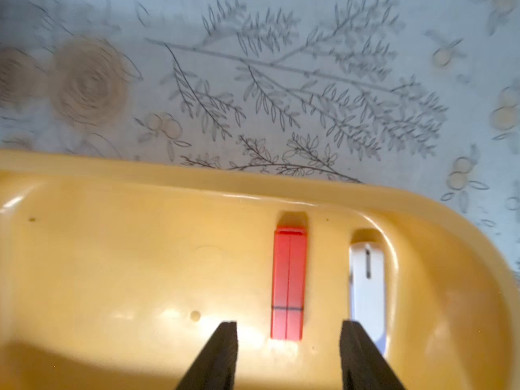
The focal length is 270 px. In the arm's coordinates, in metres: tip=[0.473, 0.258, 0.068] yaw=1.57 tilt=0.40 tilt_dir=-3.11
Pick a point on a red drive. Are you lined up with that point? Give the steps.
Red drive: at (290, 238)
Going straight down, the gripper lands at: (291, 282)
Error right in the image: about 0.000 m
Error up in the image: about 0.022 m
Image right, in the arm's axes = (cos(yaw), sin(yaw)) = (cos(1.57), sin(1.57)) = (0.001, 1.000)
Image up, in the arm's axes = (-sin(yaw), cos(yaw)) = (-1.000, 0.001)
Move = error right * image right + error up * image up = 0.000 * (0.001, 1.000) + 0.022 * (-1.000, 0.001) = (-0.022, 0.000) m
New position = tip + move = (0.473, 0.258) + (-0.022, 0.000) = (0.451, 0.258) m
Length of the move = sqrt((-0.022)^2 + 0.000^2) = 0.022 m
Lined up (within 0.02 m)? 0.022 >= 0.02, so no
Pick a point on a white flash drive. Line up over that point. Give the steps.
White flash drive: at (365, 256)
Going straight down, the gripper lands at: (291, 282)
Error right in the image: about 0.037 m
Error up in the image: about 0.014 m
Image right, in the arm's axes = (cos(yaw), sin(yaw)) = (cos(1.57), sin(1.57)) = (0.001, 1.000)
Image up, in the arm's axes = (-sin(yaw), cos(yaw)) = (-1.000, 0.001)
Move = error right * image right + error up * image up = 0.037 * (0.001, 1.000) + 0.014 * (-1.000, 0.001) = (-0.014, 0.037) m
New position = tip + move = (0.473, 0.258) + (-0.014, 0.037) = (0.459, 0.295) m
Length of the move = sqrt((-0.014)^2 + 0.037^2) = 0.040 m
Lined up to begin with (within 0.02 m)? 0.040 >= 0.02, so no
